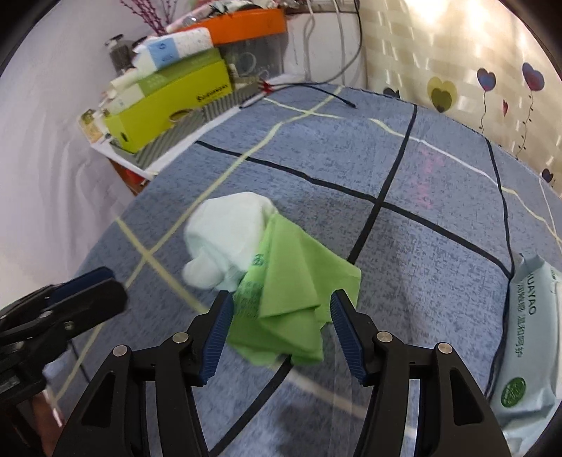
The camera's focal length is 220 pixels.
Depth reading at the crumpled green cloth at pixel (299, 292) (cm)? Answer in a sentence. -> I'd estimate 10.7 cm.
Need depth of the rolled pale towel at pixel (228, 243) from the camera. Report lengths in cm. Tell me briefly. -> About 11.9 cm from the camera.
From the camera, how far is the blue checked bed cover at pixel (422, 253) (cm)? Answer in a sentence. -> The depth is 13.3 cm.
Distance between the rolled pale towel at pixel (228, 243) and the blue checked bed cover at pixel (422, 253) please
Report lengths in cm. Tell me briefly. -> Straight line: 13.3 cm.
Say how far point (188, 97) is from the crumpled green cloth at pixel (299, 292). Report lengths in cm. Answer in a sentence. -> I get 38.5 cm.
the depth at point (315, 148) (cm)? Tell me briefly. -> Roughly 21.3 cm.
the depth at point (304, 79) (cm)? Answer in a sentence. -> Its depth is about 41.9 cm.
